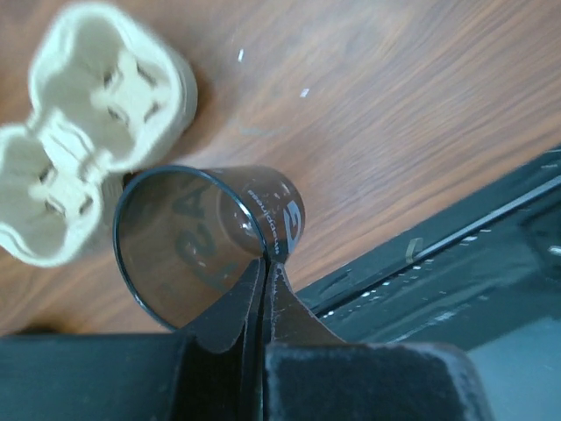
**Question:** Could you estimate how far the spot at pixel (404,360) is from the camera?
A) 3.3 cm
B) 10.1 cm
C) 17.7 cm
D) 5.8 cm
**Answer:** A) 3.3 cm

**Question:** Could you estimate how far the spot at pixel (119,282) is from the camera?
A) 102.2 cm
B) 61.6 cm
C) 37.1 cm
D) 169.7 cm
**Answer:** C) 37.1 cm

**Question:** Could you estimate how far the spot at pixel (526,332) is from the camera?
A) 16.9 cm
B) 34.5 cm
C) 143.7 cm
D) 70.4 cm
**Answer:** B) 34.5 cm

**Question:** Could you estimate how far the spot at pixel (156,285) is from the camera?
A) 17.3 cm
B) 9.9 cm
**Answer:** A) 17.3 cm

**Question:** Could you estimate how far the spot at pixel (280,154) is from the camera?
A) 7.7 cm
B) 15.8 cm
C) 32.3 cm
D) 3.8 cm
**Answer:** C) 32.3 cm

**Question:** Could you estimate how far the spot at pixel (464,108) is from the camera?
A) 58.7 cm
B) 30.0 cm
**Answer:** B) 30.0 cm

